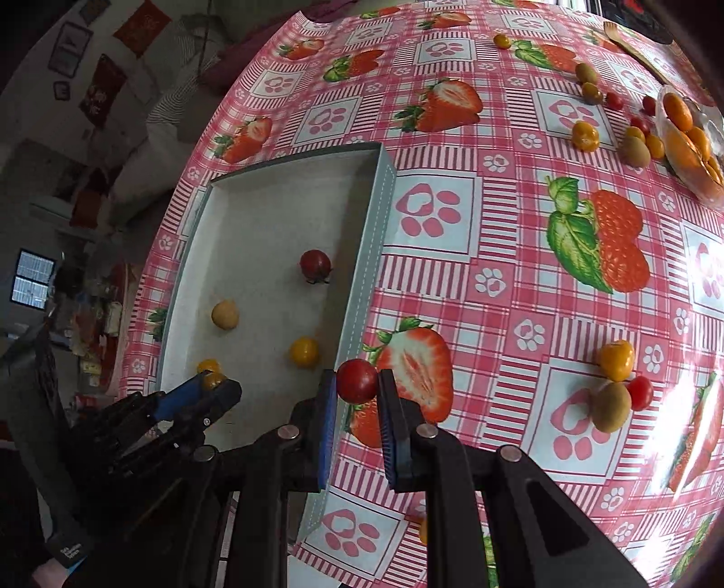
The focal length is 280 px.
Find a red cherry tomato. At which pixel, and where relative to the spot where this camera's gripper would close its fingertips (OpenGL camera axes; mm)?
[356, 380], offset (0, 6, 13)

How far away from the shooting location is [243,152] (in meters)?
0.301

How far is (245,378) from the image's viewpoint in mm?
218

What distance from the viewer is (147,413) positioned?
0.466 ft

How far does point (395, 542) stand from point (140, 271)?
1.523m

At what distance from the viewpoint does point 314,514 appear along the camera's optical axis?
0.153m

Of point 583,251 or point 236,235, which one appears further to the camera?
point 236,235

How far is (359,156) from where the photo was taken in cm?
18.9

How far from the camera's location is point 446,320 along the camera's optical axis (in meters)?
0.163

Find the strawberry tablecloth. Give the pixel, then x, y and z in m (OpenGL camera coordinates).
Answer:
(498,235), at (0.092, 0.047, -0.157)

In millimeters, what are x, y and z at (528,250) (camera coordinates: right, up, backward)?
(108, 36, -147)

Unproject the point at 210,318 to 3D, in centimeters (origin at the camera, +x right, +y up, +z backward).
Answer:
(-14.6, -1.0, -25.5)

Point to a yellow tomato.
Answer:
(616,360)

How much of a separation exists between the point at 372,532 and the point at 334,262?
201 millimetres

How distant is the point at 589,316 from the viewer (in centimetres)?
12.2

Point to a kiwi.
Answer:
(611,406)

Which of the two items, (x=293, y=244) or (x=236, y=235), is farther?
(x=236, y=235)

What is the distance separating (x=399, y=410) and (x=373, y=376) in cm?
2.9

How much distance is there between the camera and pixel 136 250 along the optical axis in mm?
1595

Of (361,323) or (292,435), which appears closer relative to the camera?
(292,435)

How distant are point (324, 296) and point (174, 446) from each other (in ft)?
0.464
